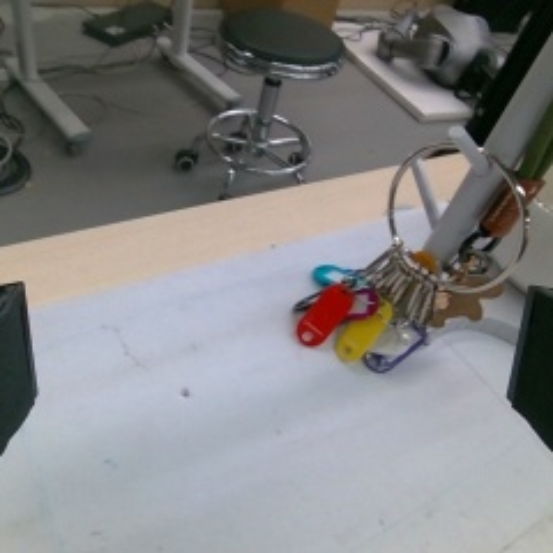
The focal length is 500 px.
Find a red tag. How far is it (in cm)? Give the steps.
Location: (328, 312)
Edges: (300, 339), (348, 290)
Size in the image = √((348 - 300)² + (339 - 290)²) = 69 px
Physical size ≈ 4.6 cm
Depth = focal length × physical size / size in the image = 500 × 4.6 / 69 = 33.3 cm
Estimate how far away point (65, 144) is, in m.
1.458
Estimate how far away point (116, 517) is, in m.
0.246
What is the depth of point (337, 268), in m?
0.381
